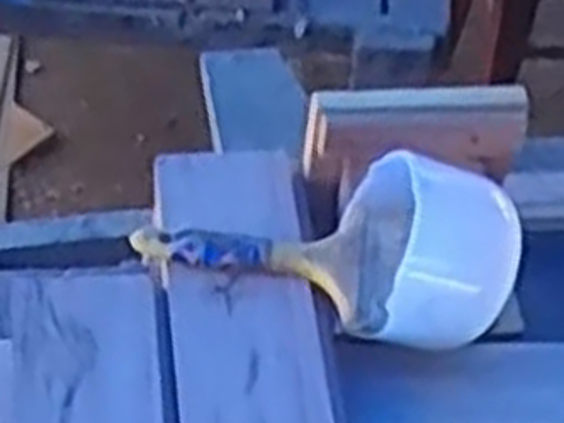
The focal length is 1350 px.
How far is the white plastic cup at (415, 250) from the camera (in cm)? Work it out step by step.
Endpoints: (306, 251), (522, 251)
Actual span ≈ 13.1 cm
Span in the image = 522 - 306 = 216 px
Depth = focal length * actual span / span in the image = 1350 * 13.1 / 216 = 81.9 cm
